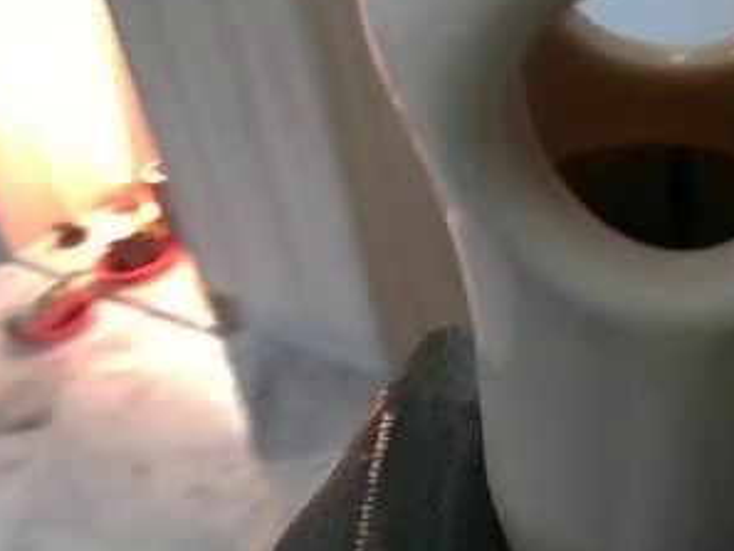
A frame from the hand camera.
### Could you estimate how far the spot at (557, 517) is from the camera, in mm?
Around 63 millimeters.

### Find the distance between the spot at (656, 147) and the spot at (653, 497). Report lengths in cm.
roughly 2.2 centimeters

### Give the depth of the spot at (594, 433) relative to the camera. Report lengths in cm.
5.7 centimeters.

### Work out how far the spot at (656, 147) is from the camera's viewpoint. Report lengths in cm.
The camera is 6.3 centimeters from the spot at (656, 147).

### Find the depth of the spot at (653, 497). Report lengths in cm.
It's 5.9 centimeters away.

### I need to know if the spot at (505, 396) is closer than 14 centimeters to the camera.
Yes.

